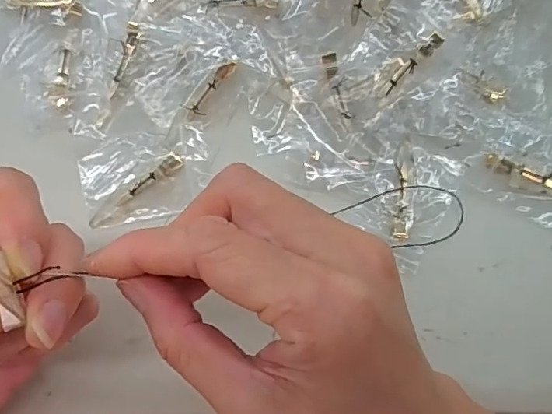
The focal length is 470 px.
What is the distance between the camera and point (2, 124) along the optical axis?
0.861ft

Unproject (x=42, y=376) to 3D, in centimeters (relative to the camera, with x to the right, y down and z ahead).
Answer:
(-12.1, 8.8, 24.6)

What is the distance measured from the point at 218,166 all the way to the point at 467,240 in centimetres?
14.6

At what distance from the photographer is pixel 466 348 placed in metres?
0.260

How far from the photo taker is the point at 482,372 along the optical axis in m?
0.257

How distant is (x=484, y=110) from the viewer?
0.265 metres

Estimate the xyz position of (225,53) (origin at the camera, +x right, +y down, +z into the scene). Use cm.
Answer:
(-2.7, -8.4, 25.9)

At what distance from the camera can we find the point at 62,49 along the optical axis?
26.5cm

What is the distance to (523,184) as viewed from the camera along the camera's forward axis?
26.9cm

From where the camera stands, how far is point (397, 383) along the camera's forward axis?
138mm

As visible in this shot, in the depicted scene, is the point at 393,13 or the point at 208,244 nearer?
the point at 208,244

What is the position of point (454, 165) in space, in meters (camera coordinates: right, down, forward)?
(0.102, -0.024, 0.270)

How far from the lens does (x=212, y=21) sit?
262 mm

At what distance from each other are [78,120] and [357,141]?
0.155m

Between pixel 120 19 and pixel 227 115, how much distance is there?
8.0 cm

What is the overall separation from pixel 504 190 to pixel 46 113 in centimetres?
26.1

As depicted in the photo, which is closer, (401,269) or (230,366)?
(230,366)

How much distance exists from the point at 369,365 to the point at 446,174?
16.8cm

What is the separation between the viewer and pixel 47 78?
26.4 centimetres

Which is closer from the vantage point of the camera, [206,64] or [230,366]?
[230,366]
